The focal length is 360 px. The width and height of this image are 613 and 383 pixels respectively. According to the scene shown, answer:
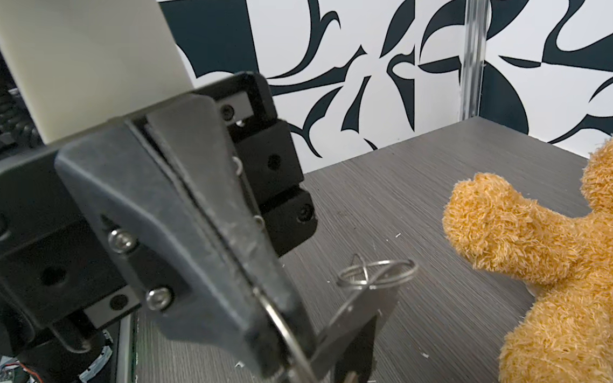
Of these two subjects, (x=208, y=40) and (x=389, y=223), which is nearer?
(x=389, y=223)

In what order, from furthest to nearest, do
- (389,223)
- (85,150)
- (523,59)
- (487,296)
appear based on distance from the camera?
(523,59) > (389,223) > (487,296) > (85,150)

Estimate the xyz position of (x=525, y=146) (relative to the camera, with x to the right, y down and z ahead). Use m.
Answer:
(0.408, -0.079, 0.637)

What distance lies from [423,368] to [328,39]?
0.551 meters

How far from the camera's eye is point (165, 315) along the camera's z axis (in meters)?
0.116

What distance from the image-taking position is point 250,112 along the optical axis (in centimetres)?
15.2

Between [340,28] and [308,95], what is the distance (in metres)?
0.129

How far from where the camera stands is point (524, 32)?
66.4cm

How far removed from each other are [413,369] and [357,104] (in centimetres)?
53.2

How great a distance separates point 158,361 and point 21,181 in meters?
0.332

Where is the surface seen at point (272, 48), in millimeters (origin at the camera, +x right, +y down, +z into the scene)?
(-57, -234, 649)

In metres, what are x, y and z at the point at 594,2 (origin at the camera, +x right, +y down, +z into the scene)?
(0.460, -0.282, 0.538)

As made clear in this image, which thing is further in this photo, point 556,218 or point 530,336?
point 556,218

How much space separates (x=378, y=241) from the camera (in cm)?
48.1

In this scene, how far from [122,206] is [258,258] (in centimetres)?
4.0

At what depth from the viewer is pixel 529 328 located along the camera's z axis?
24.7 centimetres

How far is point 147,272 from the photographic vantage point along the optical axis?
0.111 m

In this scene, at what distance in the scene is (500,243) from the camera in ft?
0.872

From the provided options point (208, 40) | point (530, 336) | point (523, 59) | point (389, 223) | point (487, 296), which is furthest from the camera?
point (523, 59)

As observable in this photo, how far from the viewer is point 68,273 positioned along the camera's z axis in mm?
128

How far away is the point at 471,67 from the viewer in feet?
2.574

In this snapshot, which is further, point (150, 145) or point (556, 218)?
point (556, 218)

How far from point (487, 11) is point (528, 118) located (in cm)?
22.8
